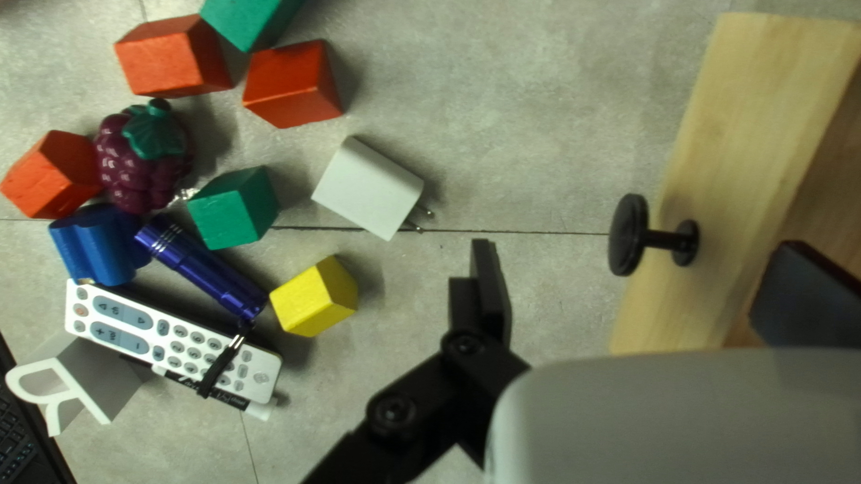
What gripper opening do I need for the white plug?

Around 5.2 cm across.

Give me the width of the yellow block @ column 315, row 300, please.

I'd say 5.3 cm.

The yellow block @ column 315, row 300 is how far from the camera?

About 29.2 cm.

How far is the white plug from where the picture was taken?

Around 27.1 cm.

